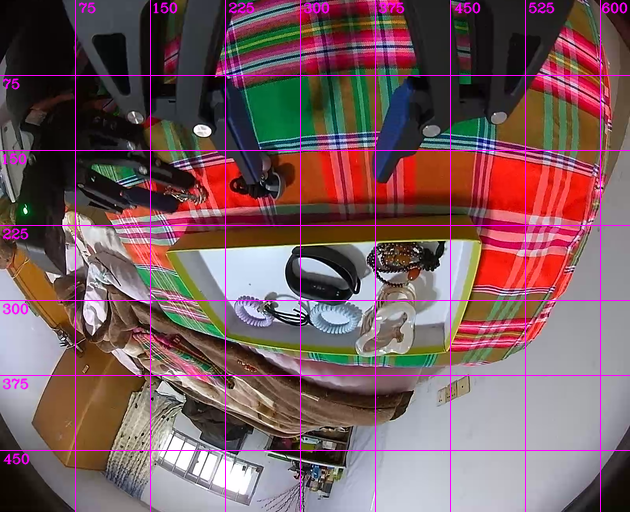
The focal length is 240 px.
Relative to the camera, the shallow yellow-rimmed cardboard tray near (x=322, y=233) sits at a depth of 17.2 cm.
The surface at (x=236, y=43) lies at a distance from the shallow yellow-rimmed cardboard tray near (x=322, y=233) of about 15.2 cm.
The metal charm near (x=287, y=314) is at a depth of 26.2 cm.
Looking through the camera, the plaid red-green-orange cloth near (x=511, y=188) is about 13.1 cm away.
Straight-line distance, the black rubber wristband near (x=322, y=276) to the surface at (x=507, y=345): 27.5 cm.
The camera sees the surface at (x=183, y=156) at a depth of 18.0 cm.
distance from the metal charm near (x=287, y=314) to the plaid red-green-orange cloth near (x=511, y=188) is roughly 24.9 cm
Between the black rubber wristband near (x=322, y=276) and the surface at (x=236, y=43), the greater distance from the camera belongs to the black rubber wristband near (x=322, y=276).
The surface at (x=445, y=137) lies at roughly 12.9 cm from the camera.
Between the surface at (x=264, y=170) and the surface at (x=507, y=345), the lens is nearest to the surface at (x=264, y=170).
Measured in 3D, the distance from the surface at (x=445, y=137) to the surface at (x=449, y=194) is 4.1 cm.
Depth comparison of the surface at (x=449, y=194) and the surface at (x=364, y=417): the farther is the surface at (x=364, y=417).
